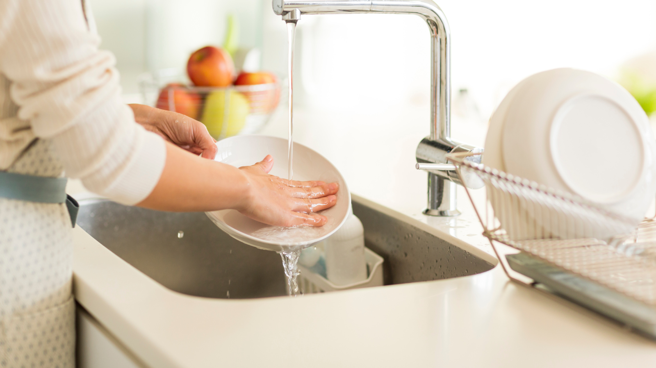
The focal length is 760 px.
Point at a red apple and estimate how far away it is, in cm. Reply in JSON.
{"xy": [210, 67], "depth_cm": 139.7}
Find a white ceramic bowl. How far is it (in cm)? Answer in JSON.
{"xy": [301, 172], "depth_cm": 102.7}
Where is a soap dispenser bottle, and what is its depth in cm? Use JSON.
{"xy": [346, 253], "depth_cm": 104.3}
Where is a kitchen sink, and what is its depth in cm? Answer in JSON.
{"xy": [254, 267], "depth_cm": 115.7}
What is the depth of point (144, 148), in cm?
75.3
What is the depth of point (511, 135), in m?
0.813
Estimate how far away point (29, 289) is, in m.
0.798
